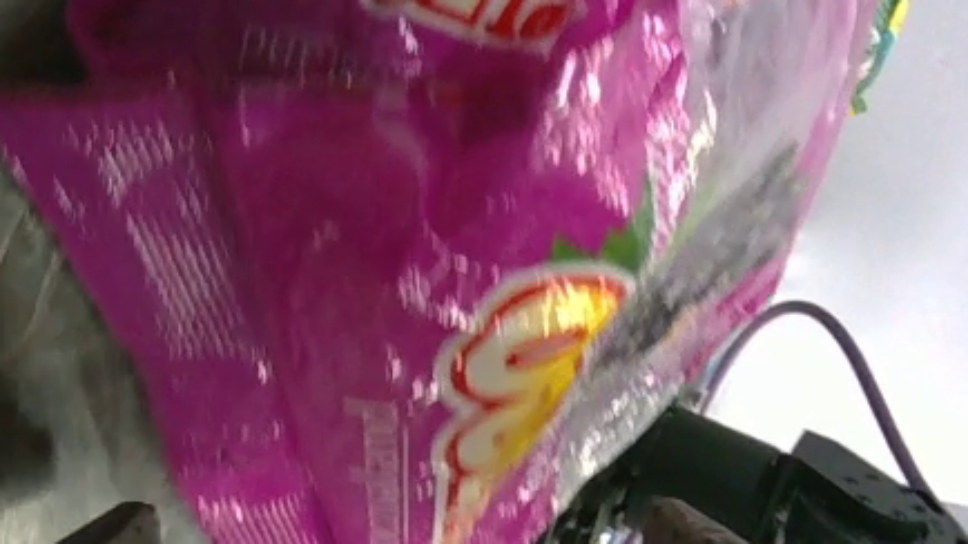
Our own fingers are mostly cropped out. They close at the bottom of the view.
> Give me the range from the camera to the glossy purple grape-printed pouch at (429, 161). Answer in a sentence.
The camera is separated from the glossy purple grape-printed pouch by 10cm.
